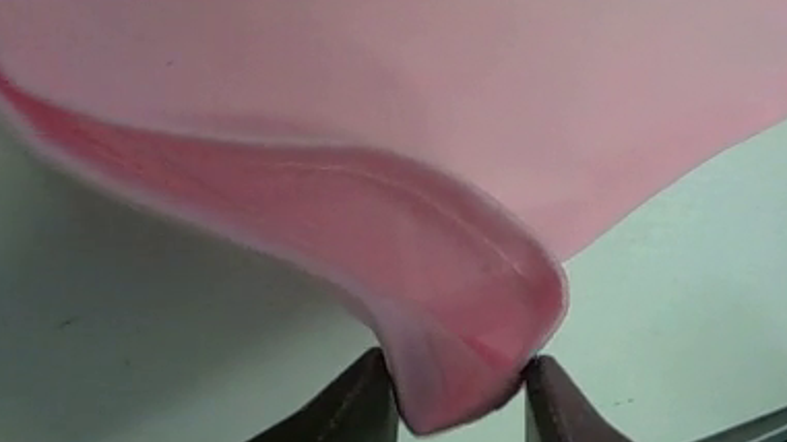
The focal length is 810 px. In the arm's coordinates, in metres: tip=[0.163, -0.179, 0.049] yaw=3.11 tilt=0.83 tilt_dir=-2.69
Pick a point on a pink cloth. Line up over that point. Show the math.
Pink cloth: pixel (397, 27)
Going straight down, the gripper lands at: (435, 350)
Offset right in the picture: about 0.019 m (measured in the arm's xy plane; from this camera angle, the point appears left of the landing spot)
Offset up in the picture: about 0.051 m
Picture right, in the arm's axes = (cos(yaw), sin(yaw)) = (cos(3.11), sin(3.11)) = (-1.000, 0.032)
Picture up, in the arm's axes = (-sin(yaw), cos(yaw)) = (-0.032, -1.000)
Move = offset right * picture right + offset up * picture up = 0.019 * (-1.000, 0.032) + 0.051 * (-0.032, -1.000) = (-0.021, -0.050) m
New position = tip + move = (0.163, -0.179) + (-0.021, -0.050) = (0.142, -0.229) m
Length of the move = sqrt((-0.021)^2 + (-0.050)^2) = 0.054 m
Lined up before the move (within 0.02 m)? 0.054 >= 0.02, so no
